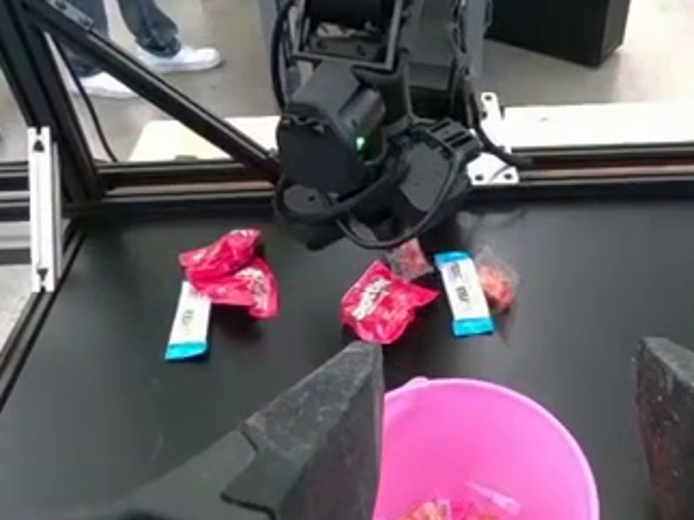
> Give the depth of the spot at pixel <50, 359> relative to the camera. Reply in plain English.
The depth of the spot at pixel <50, 359> is 608mm.
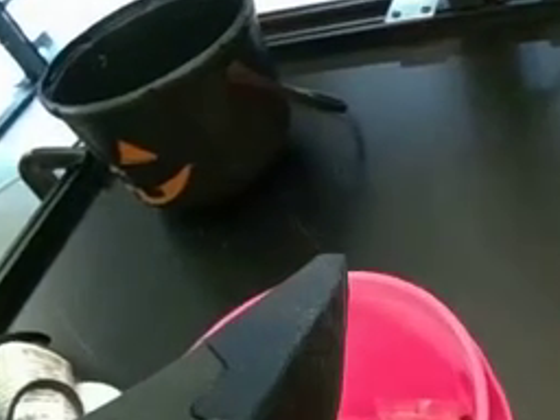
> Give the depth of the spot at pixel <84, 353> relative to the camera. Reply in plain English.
The depth of the spot at pixel <84, 353> is 542mm.
